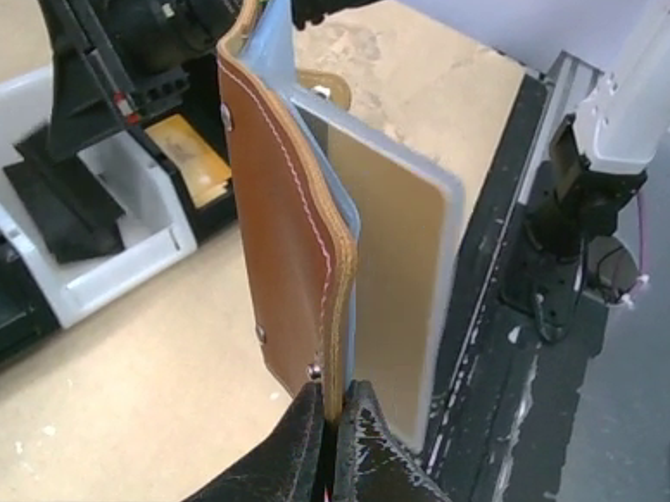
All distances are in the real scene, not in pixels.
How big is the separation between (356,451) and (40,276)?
434 mm

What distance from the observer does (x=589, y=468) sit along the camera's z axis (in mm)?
557

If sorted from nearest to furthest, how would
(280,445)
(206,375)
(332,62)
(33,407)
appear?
(280,445) → (33,407) → (206,375) → (332,62)

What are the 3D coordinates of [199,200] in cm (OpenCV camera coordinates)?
(-11.9, -4.4, 60.8)

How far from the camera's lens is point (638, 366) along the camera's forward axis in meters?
0.624

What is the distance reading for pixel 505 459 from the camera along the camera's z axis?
54.6 cm

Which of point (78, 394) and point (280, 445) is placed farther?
point (78, 394)

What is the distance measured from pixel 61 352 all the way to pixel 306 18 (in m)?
0.311

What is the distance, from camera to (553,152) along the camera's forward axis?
606 millimetres

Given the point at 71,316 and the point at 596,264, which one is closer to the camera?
the point at 71,316

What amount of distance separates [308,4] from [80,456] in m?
0.344

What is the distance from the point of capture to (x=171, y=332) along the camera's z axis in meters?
0.547

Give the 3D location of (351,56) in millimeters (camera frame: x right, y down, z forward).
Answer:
(19, -218, 767)

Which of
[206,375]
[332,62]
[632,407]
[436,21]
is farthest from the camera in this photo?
[436,21]

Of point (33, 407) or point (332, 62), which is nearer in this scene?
point (33, 407)

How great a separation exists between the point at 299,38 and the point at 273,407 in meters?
0.426

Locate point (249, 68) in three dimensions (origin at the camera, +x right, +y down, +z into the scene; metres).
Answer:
(-0.018, -0.040, 0.149)

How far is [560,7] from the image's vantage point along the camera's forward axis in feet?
2.656

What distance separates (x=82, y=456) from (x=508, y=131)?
1.811 ft

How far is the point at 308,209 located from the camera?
12.3 cm

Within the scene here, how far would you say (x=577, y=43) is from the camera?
840 mm

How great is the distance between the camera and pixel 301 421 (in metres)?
0.114

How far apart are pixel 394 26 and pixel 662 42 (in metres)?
0.416
